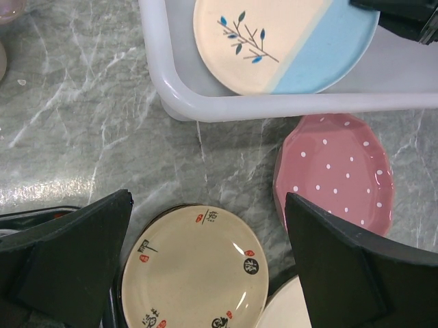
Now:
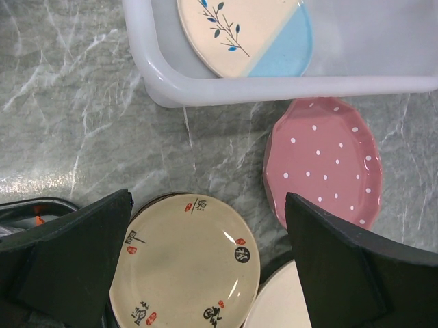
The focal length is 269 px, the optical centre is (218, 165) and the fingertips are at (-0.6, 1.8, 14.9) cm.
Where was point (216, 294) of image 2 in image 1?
[225, 304]
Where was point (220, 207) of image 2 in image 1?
[230, 218]
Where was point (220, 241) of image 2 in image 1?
[229, 252]
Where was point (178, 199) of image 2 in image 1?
[189, 210]
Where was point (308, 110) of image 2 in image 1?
[319, 124]
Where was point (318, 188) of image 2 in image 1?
[328, 202]
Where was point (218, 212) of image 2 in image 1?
[228, 224]
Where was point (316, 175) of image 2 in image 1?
[326, 189]
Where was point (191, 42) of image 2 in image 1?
[206, 63]
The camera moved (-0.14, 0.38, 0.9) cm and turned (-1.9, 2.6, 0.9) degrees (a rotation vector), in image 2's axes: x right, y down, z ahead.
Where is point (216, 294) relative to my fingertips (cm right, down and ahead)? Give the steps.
In image 1: (225, 304)
Lens distortion: small
With the camera's turn undone = (225, 304) rotated by (1.9, -2.6, -0.9) degrees = (215, 293)
Parallax in x = 215 − 216 = -1 px, too small to triangulate
Estimated depth ≈ 27.9 cm
Right of the camera = (x − centre x) × depth ÷ focal length = (216 − 218) × 27.9 ÷ 269 = -0.2 cm
Down from the camera = (y − centre y) × depth ÷ focal length = (294 − 165) × 27.9 ÷ 269 = 13.4 cm
Offset = (right, down, depth) − fingertips = (-0.2, 13.4, 27.9) − (-0.6, 1.8, 14.9) = (0.4, 11.6, 13.0) cm
Would closing now pinch that exact spot? no
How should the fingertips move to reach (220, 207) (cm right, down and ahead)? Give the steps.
In image 1: (230, 218)
Lens distortion: small
With the camera's turn undone = (230, 218) rotated by (1.9, -2.6, -0.9) degrees = (219, 209)
Parallax in y = 209 − 207 = 2 px, too small to triangulate
Estimated depth ≈ 28.9 cm
Right of the camera = (x − centre x) × depth ÷ focal length = (220 − 218) × 28.9 ÷ 269 = 0.2 cm
Down from the camera = (y − centre y) × depth ÷ focal length = (207 − 165) × 28.9 ÷ 269 = 4.5 cm
Offset = (right, down, depth) − fingertips = (0.2, 4.5, 28.9) − (-0.6, 1.8, 14.9) = (0.8, 2.7, 14.0) cm
Would closing now pinch that exact spot? no
